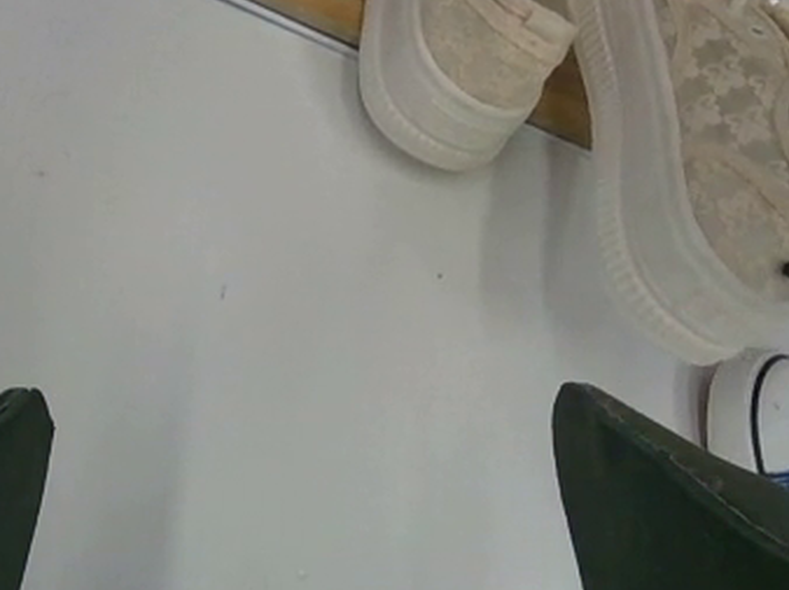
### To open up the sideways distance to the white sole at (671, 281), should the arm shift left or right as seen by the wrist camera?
left

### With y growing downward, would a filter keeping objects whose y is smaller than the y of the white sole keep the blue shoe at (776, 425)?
no

